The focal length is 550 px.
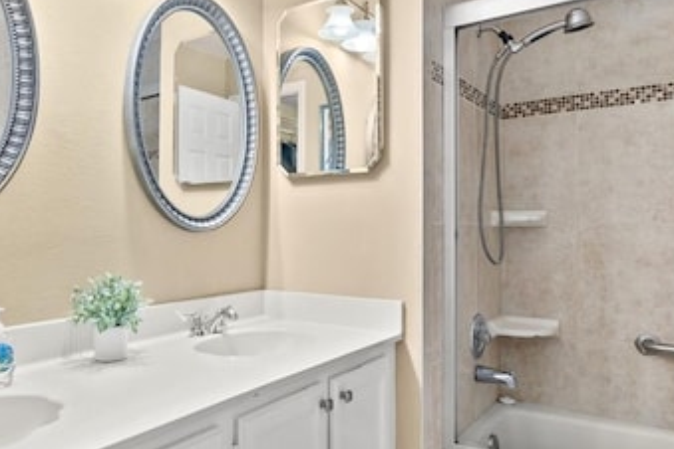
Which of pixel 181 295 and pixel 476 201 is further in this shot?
pixel 476 201

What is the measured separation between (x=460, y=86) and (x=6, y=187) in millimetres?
1677

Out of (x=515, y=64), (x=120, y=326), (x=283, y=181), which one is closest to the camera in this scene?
(x=120, y=326)

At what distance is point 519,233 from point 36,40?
7.37 feet

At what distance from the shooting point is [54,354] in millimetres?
1426

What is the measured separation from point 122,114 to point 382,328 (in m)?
1.16

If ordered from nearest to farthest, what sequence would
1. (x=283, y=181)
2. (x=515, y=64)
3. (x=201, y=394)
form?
1. (x=201, y=394)
2. (x=283, y=181)
3. (x=515, y=64)

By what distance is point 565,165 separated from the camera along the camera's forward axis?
107 inches

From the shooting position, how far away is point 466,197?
7.66 feet

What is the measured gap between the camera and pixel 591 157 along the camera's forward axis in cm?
268

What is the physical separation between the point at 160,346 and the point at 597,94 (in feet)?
7.20

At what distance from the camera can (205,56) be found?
2.01 metres

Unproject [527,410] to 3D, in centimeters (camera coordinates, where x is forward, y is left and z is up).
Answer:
(263, -83, -83)

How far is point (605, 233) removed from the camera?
2.65m

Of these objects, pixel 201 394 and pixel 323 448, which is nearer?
pixel 201 394

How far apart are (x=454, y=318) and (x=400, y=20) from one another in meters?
1.12

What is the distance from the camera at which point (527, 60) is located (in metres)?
2.76

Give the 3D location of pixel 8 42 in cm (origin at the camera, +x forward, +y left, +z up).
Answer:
(134, 86, 48)

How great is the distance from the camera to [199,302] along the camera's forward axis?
194 cm

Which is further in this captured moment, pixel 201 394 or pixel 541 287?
pixel 541 287

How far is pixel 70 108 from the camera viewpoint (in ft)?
4.92

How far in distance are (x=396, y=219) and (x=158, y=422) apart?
1218 mm

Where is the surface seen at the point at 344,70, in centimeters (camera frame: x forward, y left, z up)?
(212, -2, 59)
